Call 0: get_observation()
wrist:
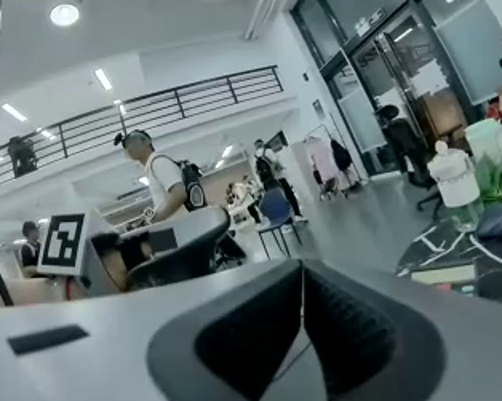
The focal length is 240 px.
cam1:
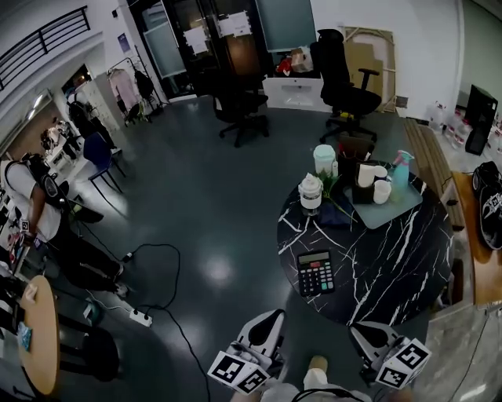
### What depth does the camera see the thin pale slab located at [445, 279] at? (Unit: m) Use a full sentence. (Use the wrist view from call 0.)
The thin pale slab located at [445, 279] has a depth from the camera of 0.30 meters.

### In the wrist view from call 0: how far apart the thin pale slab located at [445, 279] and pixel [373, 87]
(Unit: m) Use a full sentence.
distance from the thin pale slab located at [445, 279] to pixel [373, 87] is roughly 4.36 meters

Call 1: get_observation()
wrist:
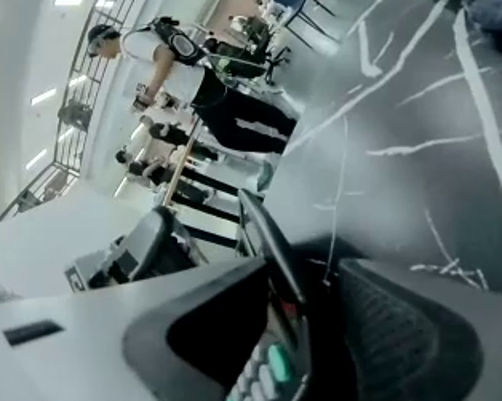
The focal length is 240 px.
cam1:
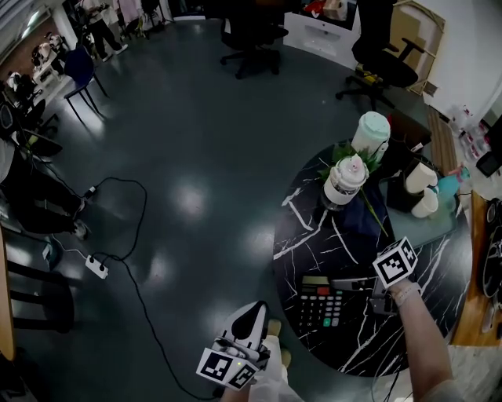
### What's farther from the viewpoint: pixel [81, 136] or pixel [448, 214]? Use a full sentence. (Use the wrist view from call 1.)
Between pixel [448, 214] and pixel [81, 136], the one that lies farther from the camera is pixel [81, 136].

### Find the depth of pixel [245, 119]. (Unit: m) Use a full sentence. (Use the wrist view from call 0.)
The estimated depth of pixel [245, 119] from the camera is 5.08 meters.

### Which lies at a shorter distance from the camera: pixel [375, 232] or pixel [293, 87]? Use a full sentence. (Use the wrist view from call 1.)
When pixel [375, 232] and pixel [293, 87] are compared by distance to the camera, the closer is pixel [375, 232].

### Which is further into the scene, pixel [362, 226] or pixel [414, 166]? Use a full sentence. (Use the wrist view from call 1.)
From the camera's viewpoint, the farther of pixel [362, 226] and pixel [414, 166] is pixel [362, 226].

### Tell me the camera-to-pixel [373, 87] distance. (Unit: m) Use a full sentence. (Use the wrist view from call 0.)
Pixel [373, 87] lies at roughly 3.62 meters from the camera.

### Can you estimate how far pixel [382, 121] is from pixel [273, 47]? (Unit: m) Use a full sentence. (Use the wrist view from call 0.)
The distance of pixel [273, 47] from pixel [382, 121] is about 4.34 meters.

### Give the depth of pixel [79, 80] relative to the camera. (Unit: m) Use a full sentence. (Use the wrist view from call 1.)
From the lens, pixel [79, 80] is about 4.14 meters away.

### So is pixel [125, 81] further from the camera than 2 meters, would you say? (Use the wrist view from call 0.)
Yes

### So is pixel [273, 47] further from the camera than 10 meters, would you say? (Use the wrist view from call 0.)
No

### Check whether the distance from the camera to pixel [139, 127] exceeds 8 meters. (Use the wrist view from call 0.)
No

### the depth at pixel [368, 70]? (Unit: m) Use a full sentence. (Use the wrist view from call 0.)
Measured from the camera, pixel [368, 70] is 3.52 meters away.

